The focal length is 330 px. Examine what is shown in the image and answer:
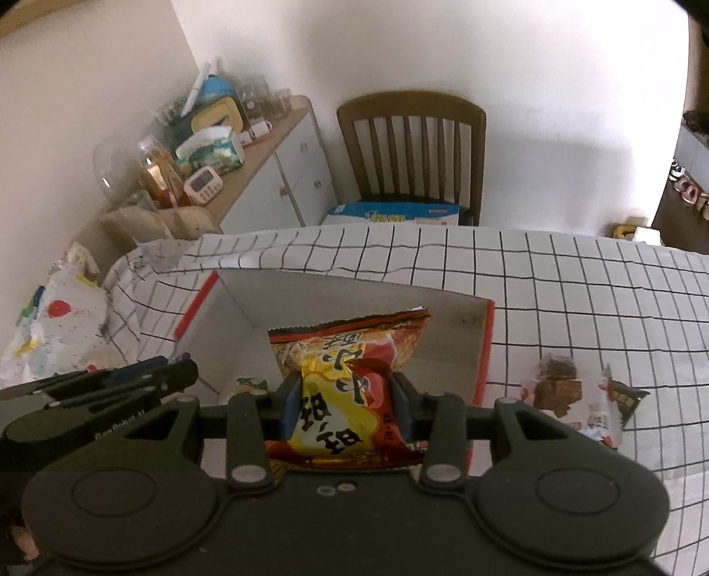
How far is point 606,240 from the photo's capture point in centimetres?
35.7

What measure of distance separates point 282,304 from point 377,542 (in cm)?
30.3

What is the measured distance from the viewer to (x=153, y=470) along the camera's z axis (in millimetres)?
51

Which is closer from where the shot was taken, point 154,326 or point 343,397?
point 343,397

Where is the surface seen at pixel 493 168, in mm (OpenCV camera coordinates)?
(467, -429, 926)

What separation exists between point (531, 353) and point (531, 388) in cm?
4.2

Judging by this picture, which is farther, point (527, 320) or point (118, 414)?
point (527, 320)

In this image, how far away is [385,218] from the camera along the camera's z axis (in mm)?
933

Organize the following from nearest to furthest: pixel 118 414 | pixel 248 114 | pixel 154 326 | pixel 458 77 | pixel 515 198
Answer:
pixel 118 414
pixel 154 326
pixel 458 77
pixel 248 114
pixel 515 198

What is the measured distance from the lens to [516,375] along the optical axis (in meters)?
0.289

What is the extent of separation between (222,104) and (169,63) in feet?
0.958

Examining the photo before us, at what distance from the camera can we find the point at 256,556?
37 millimetres

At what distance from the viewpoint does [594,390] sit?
0.214 m

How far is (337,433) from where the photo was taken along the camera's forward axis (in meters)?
0.118

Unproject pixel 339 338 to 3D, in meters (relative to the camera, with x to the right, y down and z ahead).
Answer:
(-0.004, 0.016, 0.144)

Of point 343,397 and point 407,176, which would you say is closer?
point 343,397

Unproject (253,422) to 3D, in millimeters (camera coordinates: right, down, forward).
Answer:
(-24, 30, 77)

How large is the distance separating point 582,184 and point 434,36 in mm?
677

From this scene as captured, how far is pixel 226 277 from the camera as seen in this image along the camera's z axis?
1.080 ft

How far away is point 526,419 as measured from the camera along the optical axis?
76 mm

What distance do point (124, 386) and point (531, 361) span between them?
13.32 inches

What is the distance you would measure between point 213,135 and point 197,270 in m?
0.350

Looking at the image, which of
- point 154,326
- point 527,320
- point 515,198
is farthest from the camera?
point 515,198
